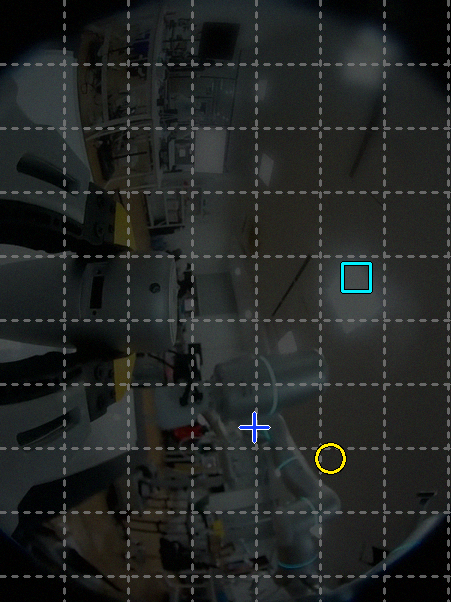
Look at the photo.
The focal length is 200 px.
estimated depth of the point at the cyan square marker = 160 cm
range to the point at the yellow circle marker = 189 cm
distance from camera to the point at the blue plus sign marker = 34 cm
